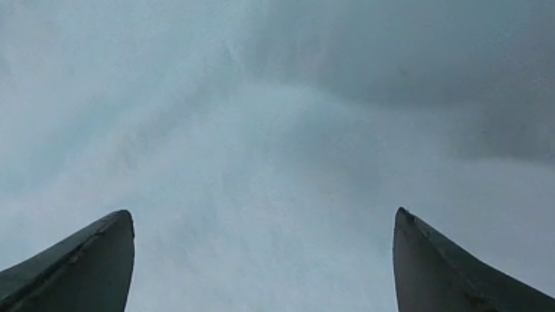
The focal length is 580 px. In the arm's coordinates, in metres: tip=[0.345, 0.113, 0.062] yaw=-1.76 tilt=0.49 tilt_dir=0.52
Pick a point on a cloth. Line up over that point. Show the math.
Cloth: pixel (241, 98)
Spot straight below the gripper: (316, 139)
Gap right in the image ≈ -0.026 m
Gap up in the image ≈ 0.011 m
Image right, in the arm's axes = (cos(yaw), sin(yaw)) = (cos(-1.76), sin(-1.76)) = (-0.188, -0.982)
Image up, in the arm's axes = (-sin(yaw), cos(yaw)) = (0.982, -0.188)
Move = gap right × image right + gap up × image up = -0.026 × (-0.188, -0.982) + 0.011 × (0.982, -0.188) = (0.016, 0.023) m
New position = tip + move = (0.345, 0.113) + (0.016, 0.023) = (0.361, 0.136) m
Length of the move = √(0.016² + 0.023²) = 0.028 m
Lined up before the move (within 0.02 m)? 0.028 ≥ 0.02, so no
